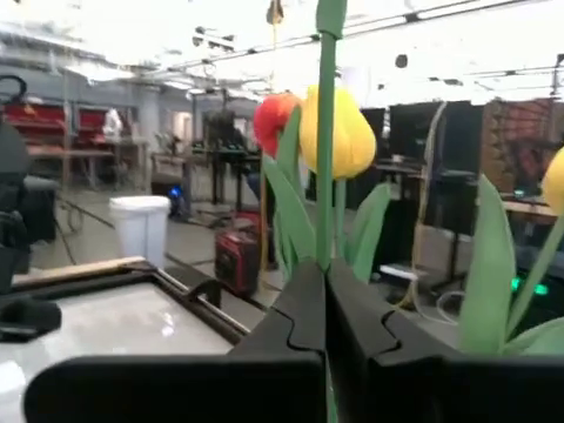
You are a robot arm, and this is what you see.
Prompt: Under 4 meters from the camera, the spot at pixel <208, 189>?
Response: No.

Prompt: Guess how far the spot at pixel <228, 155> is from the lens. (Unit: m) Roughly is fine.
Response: 5.3 meters.

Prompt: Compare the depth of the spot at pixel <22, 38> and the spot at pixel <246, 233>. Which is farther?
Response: The spot at pixel <22, 38>.

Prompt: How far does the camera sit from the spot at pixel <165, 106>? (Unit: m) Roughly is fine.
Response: 5.5 meters.

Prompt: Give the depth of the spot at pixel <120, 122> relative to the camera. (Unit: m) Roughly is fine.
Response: 5.5 meters.

